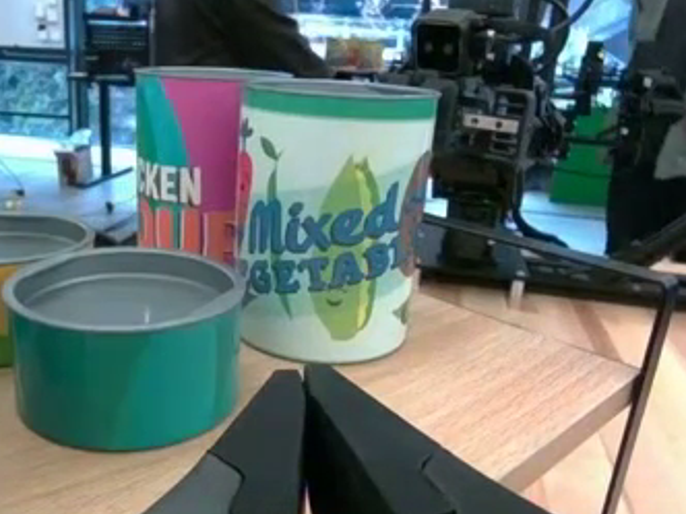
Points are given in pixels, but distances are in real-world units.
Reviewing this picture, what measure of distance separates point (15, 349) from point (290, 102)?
0.100 meters

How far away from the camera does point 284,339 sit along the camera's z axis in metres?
0.210

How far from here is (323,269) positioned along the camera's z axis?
202 mm

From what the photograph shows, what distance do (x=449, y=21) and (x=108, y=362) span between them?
1.711 ft

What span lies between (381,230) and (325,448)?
0.402 feet

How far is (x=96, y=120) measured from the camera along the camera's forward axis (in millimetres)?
4673

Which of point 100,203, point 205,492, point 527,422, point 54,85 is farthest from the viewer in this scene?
point 54,85

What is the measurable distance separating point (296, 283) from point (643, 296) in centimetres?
61.9

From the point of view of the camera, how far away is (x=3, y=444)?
0.151 meters

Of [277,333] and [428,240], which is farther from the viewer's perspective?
[428,240]

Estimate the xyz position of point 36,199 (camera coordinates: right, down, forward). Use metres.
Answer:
(-1.825, -0.347, 3.763)

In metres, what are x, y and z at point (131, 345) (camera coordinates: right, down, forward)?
(-0.048, 0.020, 0.147)

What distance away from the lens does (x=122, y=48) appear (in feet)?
13.134

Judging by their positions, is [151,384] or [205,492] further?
[151,384]

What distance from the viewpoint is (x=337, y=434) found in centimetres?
8.1

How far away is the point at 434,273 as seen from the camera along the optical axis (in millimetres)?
749

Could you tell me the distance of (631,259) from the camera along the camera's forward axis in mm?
748

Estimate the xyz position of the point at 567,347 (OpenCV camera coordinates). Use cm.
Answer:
(7.5, 3.1, 24.2)

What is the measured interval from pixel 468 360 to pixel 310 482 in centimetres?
14.2

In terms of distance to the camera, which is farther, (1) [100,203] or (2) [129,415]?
(1) [100,203]

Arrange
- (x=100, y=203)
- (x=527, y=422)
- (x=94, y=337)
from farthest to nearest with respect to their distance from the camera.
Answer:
1. (x=100, y=203)
2. (x=527, y=422)
3. (x=94, y=337)

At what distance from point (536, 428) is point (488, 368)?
3.2cm

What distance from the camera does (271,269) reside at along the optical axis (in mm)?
205
